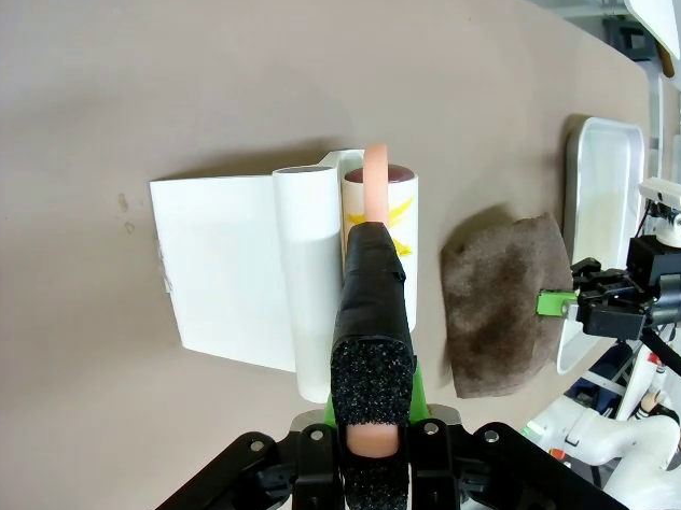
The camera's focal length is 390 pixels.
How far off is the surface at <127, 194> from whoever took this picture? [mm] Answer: About 190 millimeters.
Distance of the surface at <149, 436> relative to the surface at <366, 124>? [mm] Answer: 263 millimeters
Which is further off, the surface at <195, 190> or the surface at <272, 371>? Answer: The surface at <272, 371>, I'd say.
